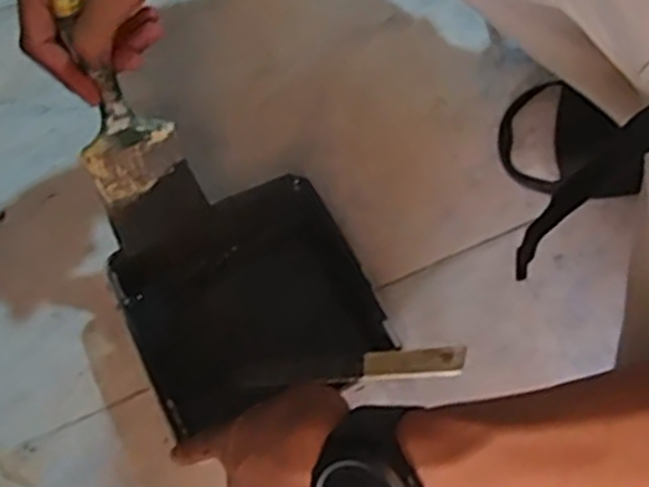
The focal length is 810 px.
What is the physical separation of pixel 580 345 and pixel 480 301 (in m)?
0.08

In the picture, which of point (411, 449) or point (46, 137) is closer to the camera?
point (411, 449)

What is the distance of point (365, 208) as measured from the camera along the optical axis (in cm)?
67.4

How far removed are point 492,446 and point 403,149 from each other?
1.361 feet

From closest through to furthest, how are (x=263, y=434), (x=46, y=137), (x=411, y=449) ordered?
1. (x=411, y=449)
2. (x=263, y=434)
3. (x=46, y=137)

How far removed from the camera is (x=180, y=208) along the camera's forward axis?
1.841 ft

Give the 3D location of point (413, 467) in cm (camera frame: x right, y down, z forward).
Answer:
(3.5, 8.9, 32.1)

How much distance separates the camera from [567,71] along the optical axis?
600 mm

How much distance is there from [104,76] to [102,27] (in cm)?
4.8

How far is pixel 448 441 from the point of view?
0.32 meters

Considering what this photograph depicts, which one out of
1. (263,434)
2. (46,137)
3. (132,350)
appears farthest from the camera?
(46,137)

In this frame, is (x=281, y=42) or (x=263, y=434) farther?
(x=281, y=42)

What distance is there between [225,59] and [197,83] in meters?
0.04

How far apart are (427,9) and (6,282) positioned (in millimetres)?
440

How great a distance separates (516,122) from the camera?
68.7cm

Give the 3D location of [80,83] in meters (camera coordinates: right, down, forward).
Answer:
(-0.147, -0.096, 0.483)

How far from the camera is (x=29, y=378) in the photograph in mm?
607

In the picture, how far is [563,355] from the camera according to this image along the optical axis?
0.61 meters

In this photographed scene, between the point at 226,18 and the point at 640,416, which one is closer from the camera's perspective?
the point at 640,416

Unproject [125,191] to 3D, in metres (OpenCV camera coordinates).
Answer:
(-0.133, -0.035, 0.541)

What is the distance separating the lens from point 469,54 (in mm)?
725

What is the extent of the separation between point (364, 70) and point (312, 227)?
17.3 centimetres

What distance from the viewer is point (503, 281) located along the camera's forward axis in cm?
64.1
